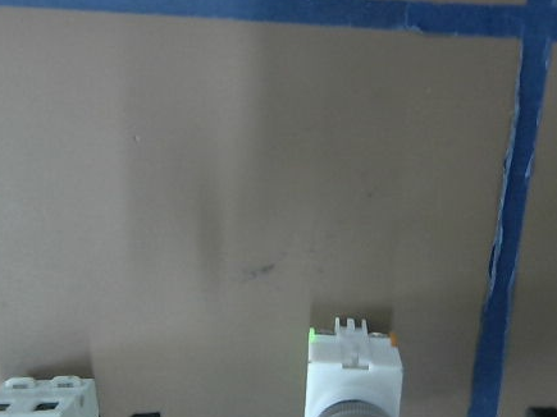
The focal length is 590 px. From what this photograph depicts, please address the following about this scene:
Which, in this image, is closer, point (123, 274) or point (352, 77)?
point (352, 77)

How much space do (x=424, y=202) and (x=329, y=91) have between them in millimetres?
51

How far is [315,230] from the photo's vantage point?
8.38 inches

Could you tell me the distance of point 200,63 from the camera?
0.665ft

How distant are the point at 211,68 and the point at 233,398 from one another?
125 millimetres

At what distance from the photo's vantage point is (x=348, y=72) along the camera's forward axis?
0.20 meters

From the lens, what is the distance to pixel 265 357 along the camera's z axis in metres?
0.23

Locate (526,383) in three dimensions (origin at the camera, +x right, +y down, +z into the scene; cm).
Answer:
(9.3, 6.6, 22.0)

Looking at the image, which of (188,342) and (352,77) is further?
(188,342)

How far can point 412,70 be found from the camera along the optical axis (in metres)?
0.20

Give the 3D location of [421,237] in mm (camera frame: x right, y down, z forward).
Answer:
(51, 10, 210)

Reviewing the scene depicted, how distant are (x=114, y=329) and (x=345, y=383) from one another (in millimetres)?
94

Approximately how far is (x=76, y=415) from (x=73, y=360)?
0.079ft

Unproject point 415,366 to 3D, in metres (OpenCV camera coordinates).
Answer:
(0.052, 0.060, 0.222)

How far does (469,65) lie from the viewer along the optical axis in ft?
0.64

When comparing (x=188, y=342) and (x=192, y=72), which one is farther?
(x=188, y=342)

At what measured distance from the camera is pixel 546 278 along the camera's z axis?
210 millimetres

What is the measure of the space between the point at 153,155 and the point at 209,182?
2.2 cm

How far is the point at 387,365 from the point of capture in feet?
0.61

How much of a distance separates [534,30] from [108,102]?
146mm

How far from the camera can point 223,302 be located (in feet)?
0.73
